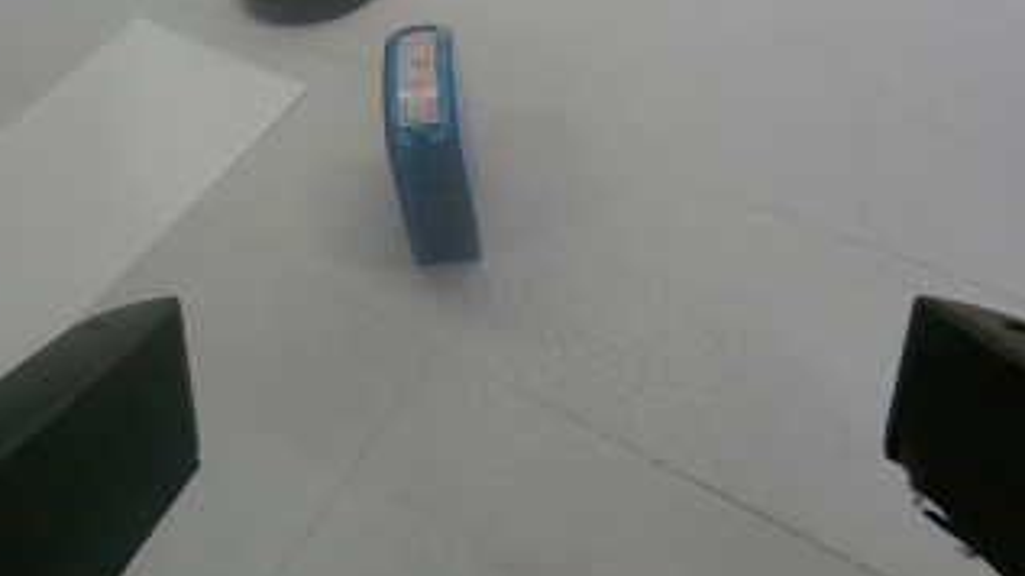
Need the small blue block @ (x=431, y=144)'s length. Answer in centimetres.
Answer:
Roughly 7.1 cm.
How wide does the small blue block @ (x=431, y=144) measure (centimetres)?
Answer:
Roughly 1.9 cm.
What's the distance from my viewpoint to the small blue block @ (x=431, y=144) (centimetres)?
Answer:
Roughly 18.3 cm.
